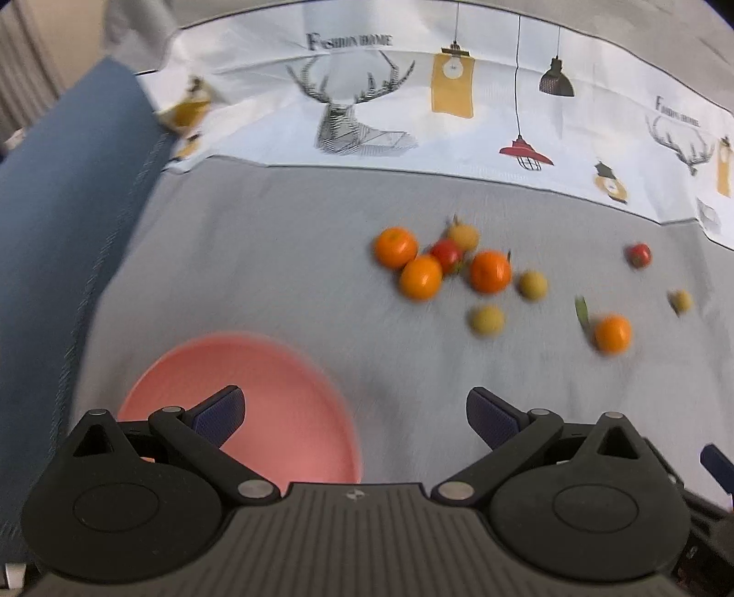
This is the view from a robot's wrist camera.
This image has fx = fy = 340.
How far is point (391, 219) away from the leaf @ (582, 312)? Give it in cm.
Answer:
22.0
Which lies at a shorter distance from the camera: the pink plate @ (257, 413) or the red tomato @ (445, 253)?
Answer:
pink plate
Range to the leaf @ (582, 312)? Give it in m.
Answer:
0.288
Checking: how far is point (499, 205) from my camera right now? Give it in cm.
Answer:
34.9
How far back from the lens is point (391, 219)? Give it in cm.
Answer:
34.2
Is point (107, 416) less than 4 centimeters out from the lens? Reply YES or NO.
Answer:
NO
